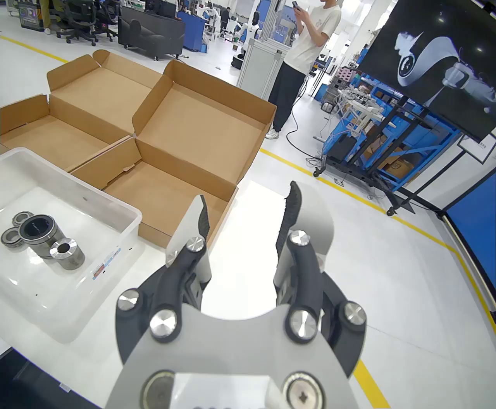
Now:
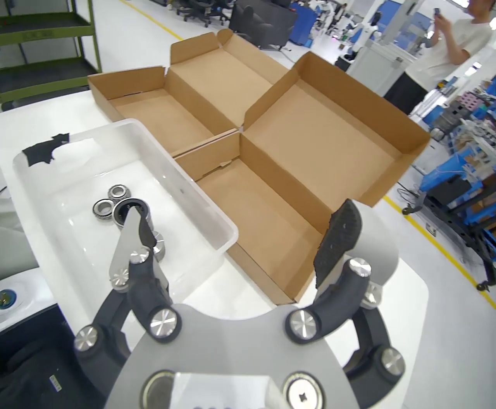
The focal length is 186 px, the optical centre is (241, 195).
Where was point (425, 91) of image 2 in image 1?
[303, 74]
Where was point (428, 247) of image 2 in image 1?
[342, 197]
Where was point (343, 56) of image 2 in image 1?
[237, 56]
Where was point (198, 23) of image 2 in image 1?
[84, 43]
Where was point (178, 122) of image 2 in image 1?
[71, 143]
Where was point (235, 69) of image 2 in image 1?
[119, 83]
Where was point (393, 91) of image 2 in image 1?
[278, 80]
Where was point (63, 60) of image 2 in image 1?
out of view
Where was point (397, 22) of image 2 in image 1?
[271, 18]
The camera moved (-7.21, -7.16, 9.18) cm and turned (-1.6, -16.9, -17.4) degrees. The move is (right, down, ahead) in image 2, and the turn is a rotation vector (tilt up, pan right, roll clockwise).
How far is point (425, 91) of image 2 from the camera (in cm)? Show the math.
In image 1: (303, 74)
Lens distortion: too large to triangulate
Estimated depth ≈ 137.0 cm
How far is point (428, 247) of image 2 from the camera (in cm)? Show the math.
In image 1: (342, 197)
Lens distortion: too large to triangulate
Estimated depth ≈ 146.1 cm
